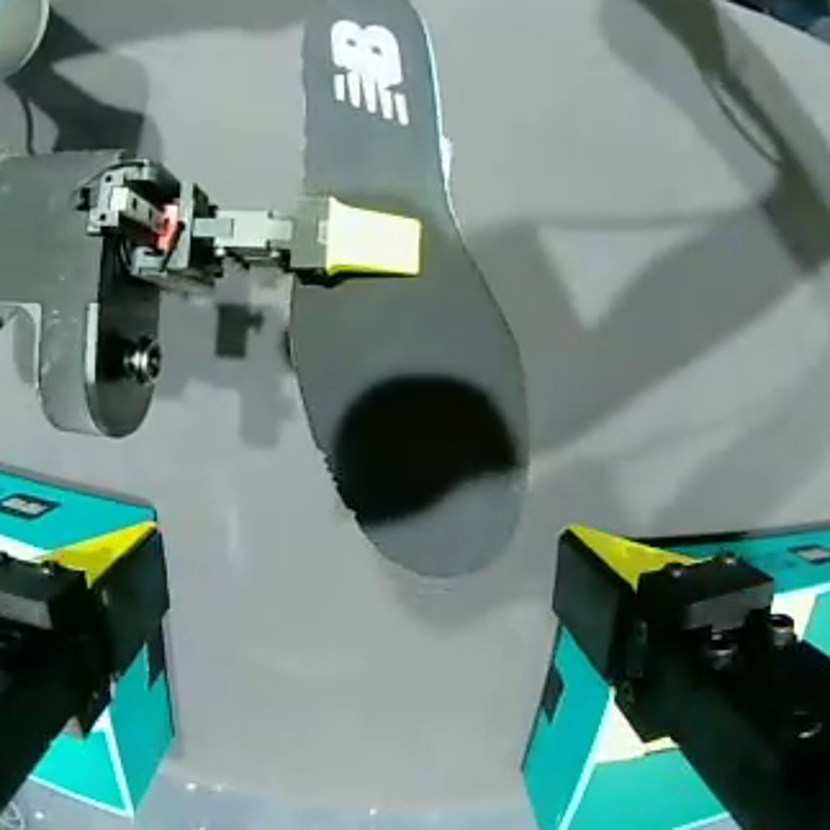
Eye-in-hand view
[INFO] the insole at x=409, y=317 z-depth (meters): 0.21
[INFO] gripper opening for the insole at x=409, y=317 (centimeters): 8
